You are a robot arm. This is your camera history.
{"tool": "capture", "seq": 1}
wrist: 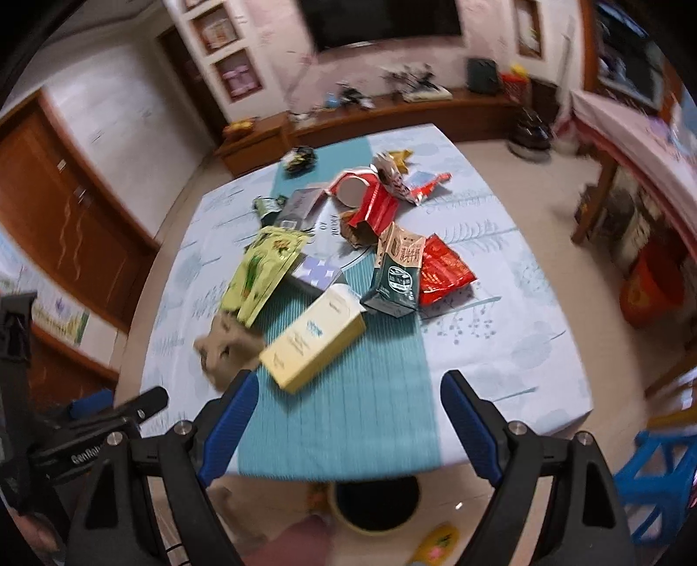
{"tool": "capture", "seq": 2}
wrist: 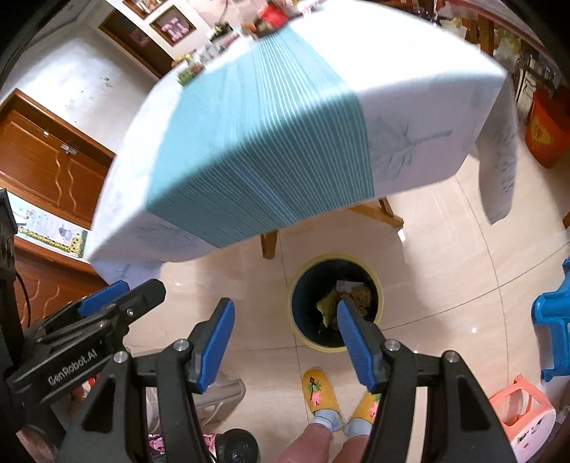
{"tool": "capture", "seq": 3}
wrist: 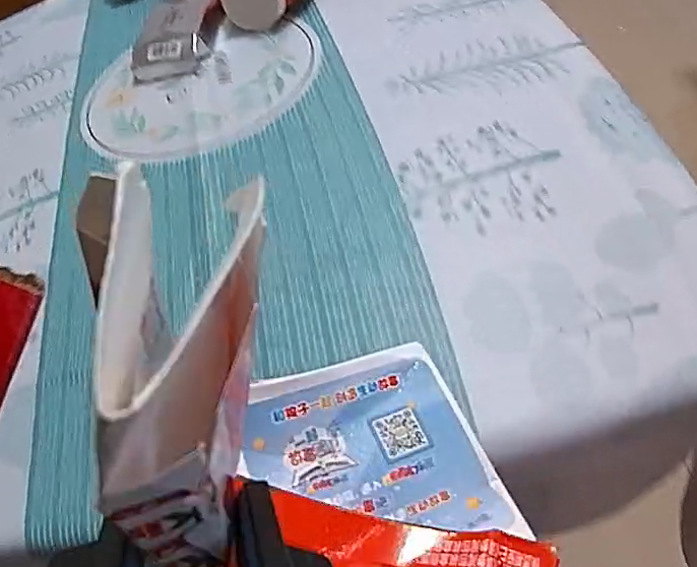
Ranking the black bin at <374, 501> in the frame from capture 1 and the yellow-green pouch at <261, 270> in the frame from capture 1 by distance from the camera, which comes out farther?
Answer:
The black bin
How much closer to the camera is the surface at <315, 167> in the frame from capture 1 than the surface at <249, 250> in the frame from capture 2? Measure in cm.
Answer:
40.4 centimeters
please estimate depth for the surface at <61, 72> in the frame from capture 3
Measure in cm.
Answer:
52.9 centimeters
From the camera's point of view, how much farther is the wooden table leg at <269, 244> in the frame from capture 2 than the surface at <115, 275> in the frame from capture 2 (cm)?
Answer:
38.7 centimeters
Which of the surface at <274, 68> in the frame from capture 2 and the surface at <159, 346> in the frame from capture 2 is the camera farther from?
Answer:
The surface at <159, 346> in the frame from capture 2
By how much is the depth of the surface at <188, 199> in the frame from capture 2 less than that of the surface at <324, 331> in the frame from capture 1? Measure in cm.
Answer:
7.5 centimeters
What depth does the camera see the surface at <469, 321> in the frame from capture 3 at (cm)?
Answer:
30.8 centimeters
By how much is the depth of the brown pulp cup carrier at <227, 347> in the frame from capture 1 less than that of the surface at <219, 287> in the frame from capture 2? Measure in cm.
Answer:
65.4 centimeters
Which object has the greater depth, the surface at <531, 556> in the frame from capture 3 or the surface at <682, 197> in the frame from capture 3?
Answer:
The surface at <682, 197> in the frame from capture 3
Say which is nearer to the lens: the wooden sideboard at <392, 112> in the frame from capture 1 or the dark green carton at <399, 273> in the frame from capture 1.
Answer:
The dark green carton
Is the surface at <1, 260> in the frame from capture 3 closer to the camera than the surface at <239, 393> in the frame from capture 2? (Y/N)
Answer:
Y
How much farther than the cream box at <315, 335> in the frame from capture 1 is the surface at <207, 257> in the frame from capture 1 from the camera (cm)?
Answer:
19.6 centimeters
